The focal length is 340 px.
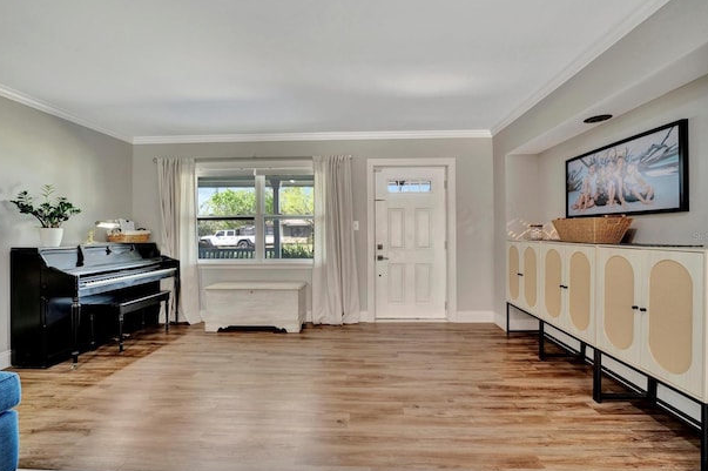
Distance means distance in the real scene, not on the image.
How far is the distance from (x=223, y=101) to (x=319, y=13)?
1.71 metres

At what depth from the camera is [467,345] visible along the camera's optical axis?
139 inches

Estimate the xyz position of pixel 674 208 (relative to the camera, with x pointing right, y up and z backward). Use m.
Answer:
(2.09, 0.18, -2.19)

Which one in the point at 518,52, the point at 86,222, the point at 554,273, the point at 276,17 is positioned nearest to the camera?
the point at 276,17

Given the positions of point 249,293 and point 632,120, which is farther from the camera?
point 249,293

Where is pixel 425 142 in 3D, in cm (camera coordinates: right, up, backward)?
(94, 121, -446)

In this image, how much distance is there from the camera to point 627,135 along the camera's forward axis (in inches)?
103

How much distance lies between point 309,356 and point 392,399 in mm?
1133

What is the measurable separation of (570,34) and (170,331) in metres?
4.83

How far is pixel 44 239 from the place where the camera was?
3215mm

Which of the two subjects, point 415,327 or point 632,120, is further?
point 415,327

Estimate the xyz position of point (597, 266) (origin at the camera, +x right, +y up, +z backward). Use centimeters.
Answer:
(171, -22, -238)

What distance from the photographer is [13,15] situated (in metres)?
2.07

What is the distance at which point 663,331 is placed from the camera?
1801mm

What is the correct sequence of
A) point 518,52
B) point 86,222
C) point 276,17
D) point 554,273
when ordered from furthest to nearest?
1. point 86,222
2. point 554,273
3. point 518,52
4. point 276,17

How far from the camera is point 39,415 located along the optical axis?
227cm

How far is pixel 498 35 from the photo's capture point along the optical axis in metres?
2.23

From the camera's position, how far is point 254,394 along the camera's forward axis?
8.29 ft

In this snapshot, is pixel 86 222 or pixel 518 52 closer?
pixel 518 52

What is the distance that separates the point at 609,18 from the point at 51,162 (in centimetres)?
489

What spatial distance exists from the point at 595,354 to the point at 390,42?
256 centimetres

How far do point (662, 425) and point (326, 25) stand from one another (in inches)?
127

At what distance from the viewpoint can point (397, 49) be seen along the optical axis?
2404 mm
